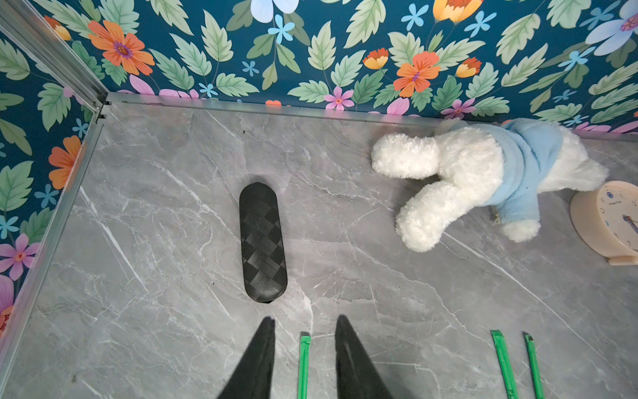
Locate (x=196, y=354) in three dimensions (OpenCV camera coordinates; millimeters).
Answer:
(-149, 192, 298)

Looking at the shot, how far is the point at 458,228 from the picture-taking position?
38.1 centimetres

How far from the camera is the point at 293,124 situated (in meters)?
0.427

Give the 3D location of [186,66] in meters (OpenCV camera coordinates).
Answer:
(-0.204, -0.210, 0.374)

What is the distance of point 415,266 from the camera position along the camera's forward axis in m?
0.355

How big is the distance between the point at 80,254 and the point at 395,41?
0.549 meters

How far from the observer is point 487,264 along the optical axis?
36.4cm

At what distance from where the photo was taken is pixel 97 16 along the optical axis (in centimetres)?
30.9

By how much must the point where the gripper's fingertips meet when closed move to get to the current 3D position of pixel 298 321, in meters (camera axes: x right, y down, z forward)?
(-0.014, 0.111, 0.223)

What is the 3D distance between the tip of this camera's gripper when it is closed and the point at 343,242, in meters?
0.270

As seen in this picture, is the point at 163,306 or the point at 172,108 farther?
the point at 172,108

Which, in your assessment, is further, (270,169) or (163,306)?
(270,169)

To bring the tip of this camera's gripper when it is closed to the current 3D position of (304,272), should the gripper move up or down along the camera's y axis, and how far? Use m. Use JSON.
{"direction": "down", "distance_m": 0.052}

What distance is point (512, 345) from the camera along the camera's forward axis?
32.7 cm

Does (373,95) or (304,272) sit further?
(373,95)

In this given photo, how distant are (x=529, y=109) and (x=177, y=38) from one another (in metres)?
0.647

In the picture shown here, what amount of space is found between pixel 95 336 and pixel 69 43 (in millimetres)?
412

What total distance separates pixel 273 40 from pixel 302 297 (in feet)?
1.181

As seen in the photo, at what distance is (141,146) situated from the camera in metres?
0.390

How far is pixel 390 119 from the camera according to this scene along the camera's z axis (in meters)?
0.453

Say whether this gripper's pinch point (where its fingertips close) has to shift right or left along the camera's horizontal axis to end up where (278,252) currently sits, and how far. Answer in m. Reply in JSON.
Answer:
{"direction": "left", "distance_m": 0.043}

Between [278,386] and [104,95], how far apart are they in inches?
21.97

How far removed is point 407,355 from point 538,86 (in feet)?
1.588

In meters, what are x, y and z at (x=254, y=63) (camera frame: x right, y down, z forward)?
(-0.089, -0.210, 0.365)

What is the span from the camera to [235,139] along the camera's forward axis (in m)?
0.408
